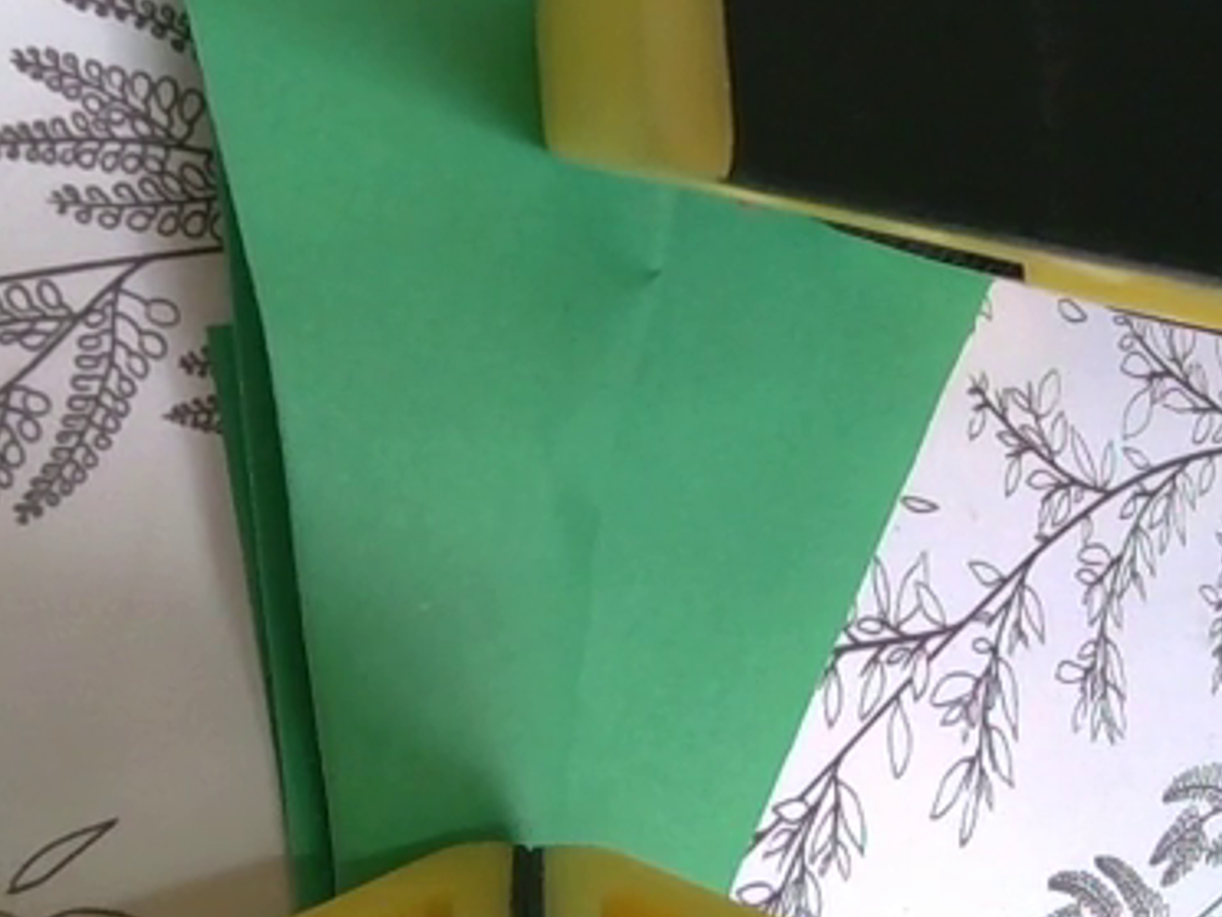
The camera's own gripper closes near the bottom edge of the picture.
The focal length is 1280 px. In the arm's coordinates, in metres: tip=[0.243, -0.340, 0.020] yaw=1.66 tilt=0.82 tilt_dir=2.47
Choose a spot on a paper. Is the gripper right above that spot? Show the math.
Paper: pixel (560, 468)
Going straight down, the gripper lands at: (482, 889)
Offset right in the image: about 0.005 m
Offset up in the image: about 0.033 m
Image right, in the arm's axes = (cos(yaw), sin(yaw)) = (cos(1.66), sin(1.66)) = (-0.089, 0.996)
Image up, in the arm's axes = (-sin(yaw), cos(yaw)) = (-0.996, -0.089)
Move = offset right * image right + offset up * image up = 0.005 * (-0.089, 0.996) + 0.033 * (-0.996, -0.089) = (-0.033, 0.002) m
New position = tip + move = (0.243, -0.340) + (-0.033, 0.002) = (0.210, -0.338) m
Distance to move = sqrt((-0.033)^2 + 0.002^2) = 0.033 m
Lined up (within 0.02 m)? 0.033 >= 0.02, so no
